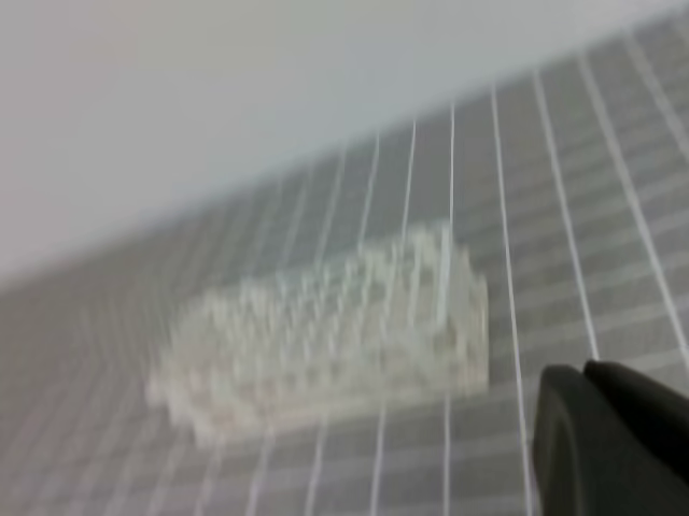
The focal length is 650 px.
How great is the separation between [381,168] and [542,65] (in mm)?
193

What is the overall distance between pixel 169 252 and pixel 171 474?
1.197ft

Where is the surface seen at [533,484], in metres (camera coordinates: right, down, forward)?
(0.108, 0.112, 0.354)

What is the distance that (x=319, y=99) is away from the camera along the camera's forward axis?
0.790 metres

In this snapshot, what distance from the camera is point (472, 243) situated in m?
0.526

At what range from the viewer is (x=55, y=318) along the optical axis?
33.25 inches

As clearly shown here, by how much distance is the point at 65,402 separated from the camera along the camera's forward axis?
67.8 centimetres

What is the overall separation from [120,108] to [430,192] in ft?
1.450

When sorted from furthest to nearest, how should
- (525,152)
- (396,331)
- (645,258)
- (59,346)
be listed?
(59,346), (525,152), (645,258), (396,331)

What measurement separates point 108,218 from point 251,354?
58.7cm

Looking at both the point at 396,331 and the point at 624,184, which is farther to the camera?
the point at 624,184

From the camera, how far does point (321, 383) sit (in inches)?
17.86

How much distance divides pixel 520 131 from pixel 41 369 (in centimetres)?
58.3

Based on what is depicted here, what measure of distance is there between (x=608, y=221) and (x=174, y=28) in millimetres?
530

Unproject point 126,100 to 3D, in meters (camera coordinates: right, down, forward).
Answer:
(-0.257, -0.220, 0.822)

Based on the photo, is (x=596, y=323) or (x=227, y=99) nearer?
(x=596, y=323)

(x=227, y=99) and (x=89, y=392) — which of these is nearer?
(x=89, y=392)

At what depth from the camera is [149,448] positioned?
55.1 cm

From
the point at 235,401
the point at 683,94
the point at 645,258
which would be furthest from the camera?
the point at 683,94

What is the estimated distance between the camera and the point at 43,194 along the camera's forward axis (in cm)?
94.7

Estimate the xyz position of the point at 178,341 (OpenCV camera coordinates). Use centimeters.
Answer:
(-12.6, 5.3, 53.5)

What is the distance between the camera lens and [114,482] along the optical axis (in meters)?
0.541

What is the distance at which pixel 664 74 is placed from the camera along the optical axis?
1.828ft
